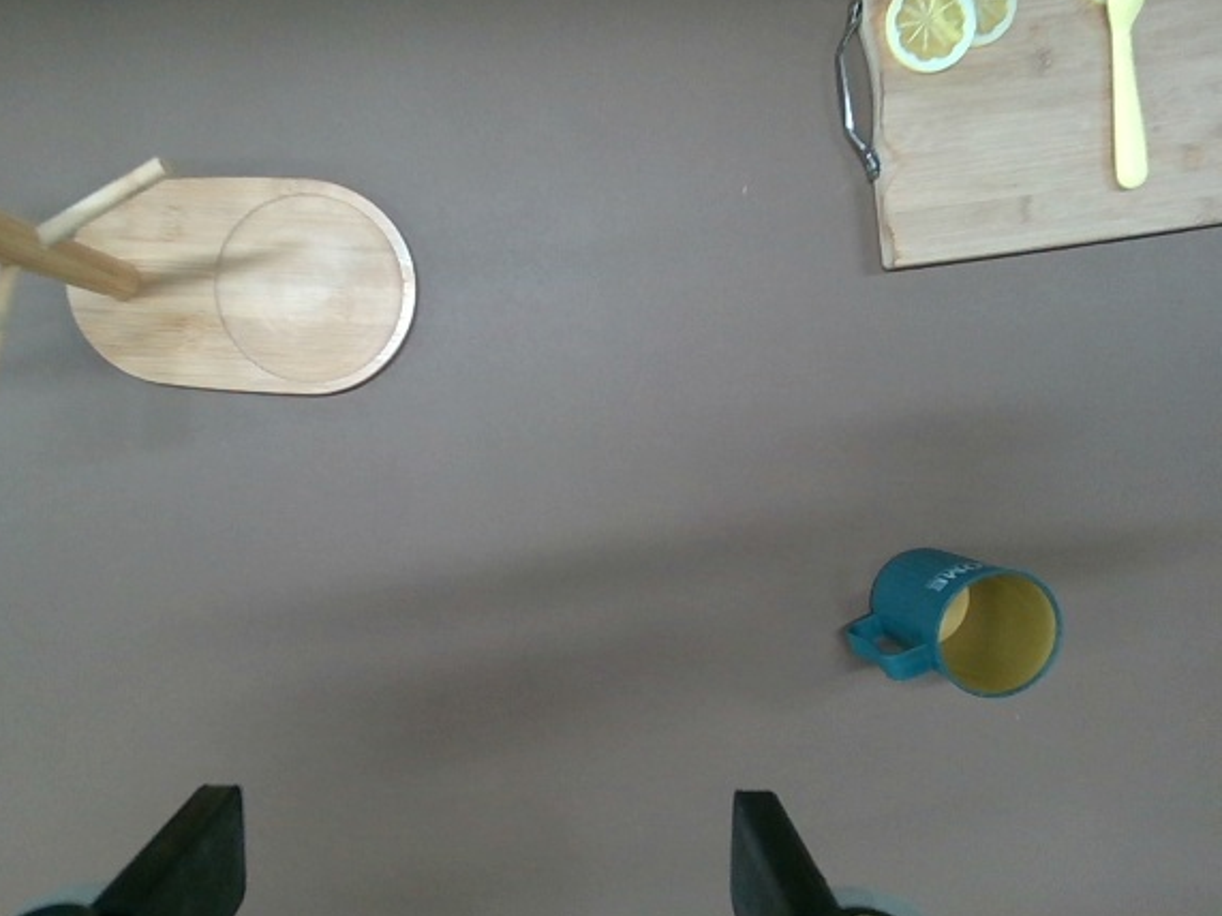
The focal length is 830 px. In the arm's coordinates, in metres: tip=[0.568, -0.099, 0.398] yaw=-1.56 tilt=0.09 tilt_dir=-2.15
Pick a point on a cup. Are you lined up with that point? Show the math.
Cup: pixel (944, 589)
Where the gripper would land: (486, 504)
Gap right in the image ≈ 0.282 m
Gap up in the image ≈ -0.051 m
Image right, in the arm's axes = (cos(yaw), sin(yaw)) = (cos(-1.56), sin(-1.56)) = (0.011, -1.000)
Image up, in the arm's axes = (-sin(yaw), cos(yaw)) = (1.000, 0.011)
Move = gap right · image right + gap up · image up = 0.282 · (0.011, -1.000) + (-0.051) · (1.000, 0.011) = (-0.048, -0.283) m
Goal = tip + move = (0.568, -0.099) + (-0.048, -0.283) = (0.520, -0.382) m
Length of the move = √((-0.048)² + (-0.283)²) = 0.287 m
Lined up (within 0.02 m)? 0.287 ≥ 0.02, so no
